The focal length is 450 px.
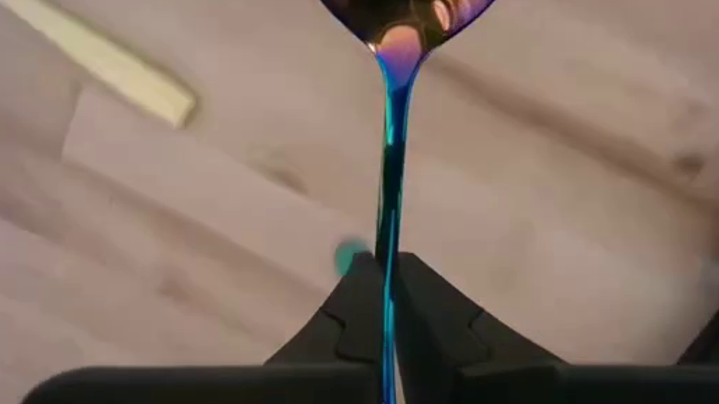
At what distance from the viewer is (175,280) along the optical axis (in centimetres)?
26.0

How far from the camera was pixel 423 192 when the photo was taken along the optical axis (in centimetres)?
24.1

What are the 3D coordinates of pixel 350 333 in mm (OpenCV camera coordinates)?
(-1, 19, 67)

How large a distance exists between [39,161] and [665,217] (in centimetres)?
33.8

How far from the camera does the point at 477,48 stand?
222mm

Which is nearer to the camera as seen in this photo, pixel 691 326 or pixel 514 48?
pixel 514 48

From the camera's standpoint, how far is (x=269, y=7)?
22.1cm

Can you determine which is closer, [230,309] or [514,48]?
[514,48]

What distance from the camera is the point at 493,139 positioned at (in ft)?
0.763

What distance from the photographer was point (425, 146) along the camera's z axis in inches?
9.25

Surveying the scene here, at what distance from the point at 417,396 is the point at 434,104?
0.174 meters

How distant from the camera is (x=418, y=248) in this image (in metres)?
0.249

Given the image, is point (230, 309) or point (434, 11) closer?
point (434, 11)

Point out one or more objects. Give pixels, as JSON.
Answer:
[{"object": "shiny spoon", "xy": [393, 106]}]

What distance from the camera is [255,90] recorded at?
0.231 meters

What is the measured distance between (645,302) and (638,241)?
3.7 cm

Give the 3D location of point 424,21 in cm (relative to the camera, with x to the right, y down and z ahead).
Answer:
(1.3, -3.5, 8.9)

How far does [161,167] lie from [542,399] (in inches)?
9.46
